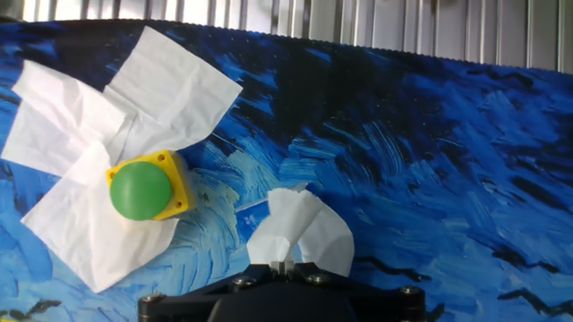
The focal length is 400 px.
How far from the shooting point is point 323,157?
1.603 feet

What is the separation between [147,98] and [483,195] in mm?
421

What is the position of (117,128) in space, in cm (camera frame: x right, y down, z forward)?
(-20.5, -3.5, 48.5)

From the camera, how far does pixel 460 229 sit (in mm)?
484

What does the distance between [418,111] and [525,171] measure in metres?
0.147

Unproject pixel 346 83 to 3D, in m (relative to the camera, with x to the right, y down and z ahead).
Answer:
(0.070, -0.090, 0.495)

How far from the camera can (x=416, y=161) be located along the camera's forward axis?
48.9 centimetres

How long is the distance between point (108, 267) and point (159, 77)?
230mm

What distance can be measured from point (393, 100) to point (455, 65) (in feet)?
0.288

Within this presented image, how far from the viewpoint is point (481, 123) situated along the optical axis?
0.493 metres

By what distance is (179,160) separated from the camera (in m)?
0.453

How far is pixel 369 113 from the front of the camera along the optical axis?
1.617 feet

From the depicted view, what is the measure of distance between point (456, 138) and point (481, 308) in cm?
20.3

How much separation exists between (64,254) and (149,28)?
0.288 metres

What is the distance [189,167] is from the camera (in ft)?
1.602

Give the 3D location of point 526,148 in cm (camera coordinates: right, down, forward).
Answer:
(28.7, -1.1, 49.1)

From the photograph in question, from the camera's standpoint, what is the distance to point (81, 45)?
19.50 inches

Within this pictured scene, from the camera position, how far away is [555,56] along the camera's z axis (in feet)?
1.646
